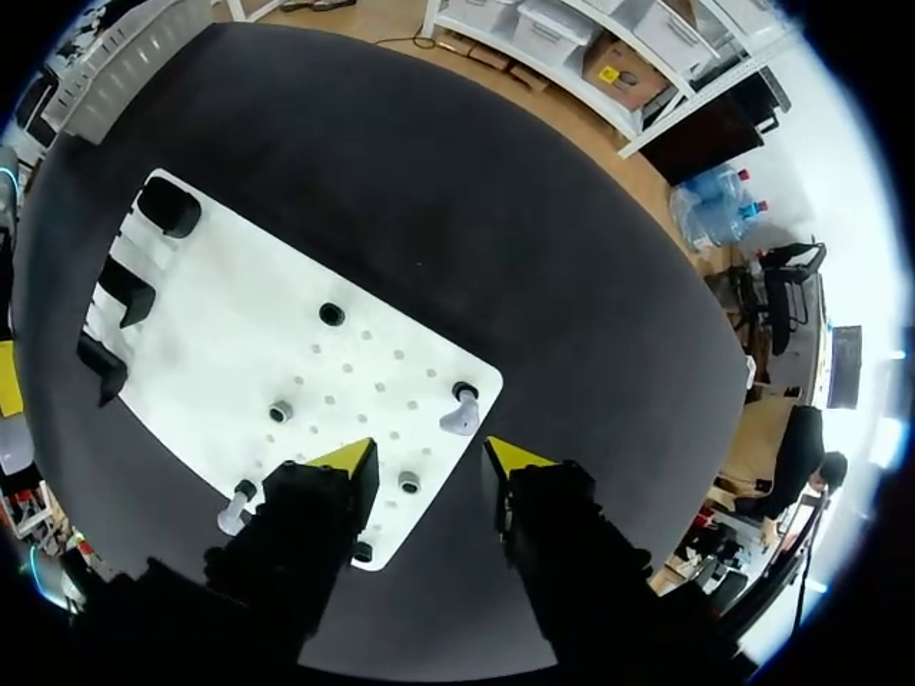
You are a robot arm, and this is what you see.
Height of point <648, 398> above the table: 0 inches
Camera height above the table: 6 inches
